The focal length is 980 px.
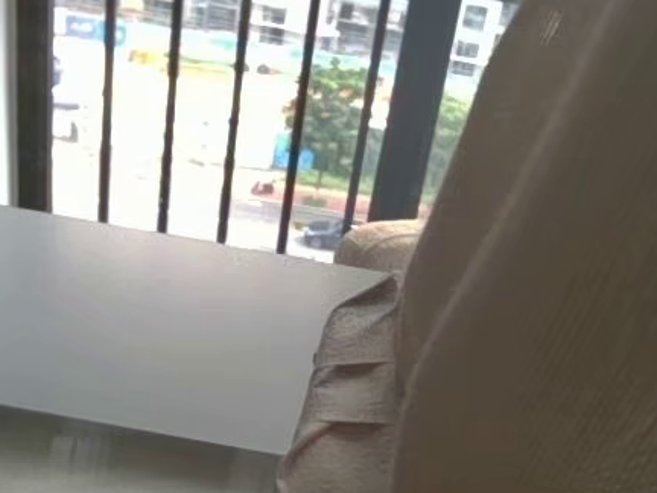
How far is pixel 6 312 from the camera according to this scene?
313mm

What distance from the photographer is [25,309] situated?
313mm

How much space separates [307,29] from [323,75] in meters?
0.089

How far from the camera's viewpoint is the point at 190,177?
2028mm

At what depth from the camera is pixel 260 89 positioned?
6.344ft

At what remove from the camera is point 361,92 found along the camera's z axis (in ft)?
6.308

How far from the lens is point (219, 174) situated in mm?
2020

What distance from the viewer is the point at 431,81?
189.9cm

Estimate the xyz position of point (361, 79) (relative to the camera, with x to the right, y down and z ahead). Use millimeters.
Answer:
(65, -308, 1911)

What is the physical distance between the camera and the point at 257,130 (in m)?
1.973

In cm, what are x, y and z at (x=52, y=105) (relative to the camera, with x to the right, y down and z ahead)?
(-54.0, -27.1, 198.4)

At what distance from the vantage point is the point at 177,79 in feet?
6.359

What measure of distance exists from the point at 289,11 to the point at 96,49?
14.89 inches

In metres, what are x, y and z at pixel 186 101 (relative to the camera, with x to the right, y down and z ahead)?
(-0.272, -0.274, 1.954)
